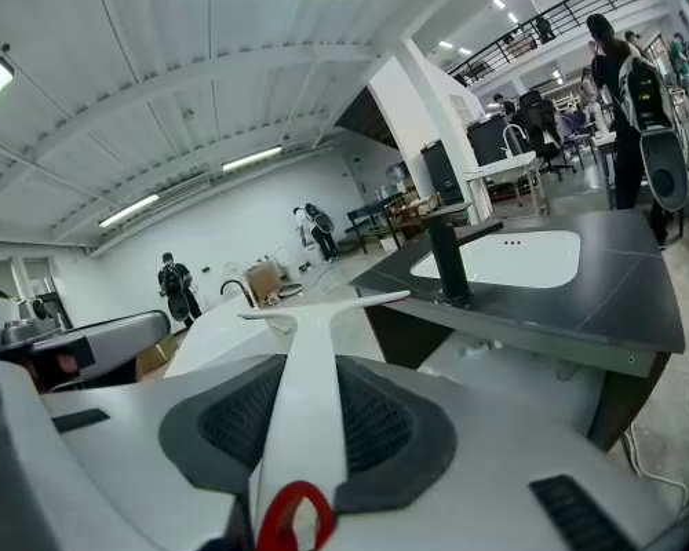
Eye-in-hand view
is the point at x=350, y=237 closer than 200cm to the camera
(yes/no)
no
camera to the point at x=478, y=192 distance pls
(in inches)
87.6
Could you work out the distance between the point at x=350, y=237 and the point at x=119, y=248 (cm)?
570.1
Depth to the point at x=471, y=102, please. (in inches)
147.5
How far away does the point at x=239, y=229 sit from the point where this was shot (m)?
4.283
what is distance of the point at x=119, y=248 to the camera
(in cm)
303.8
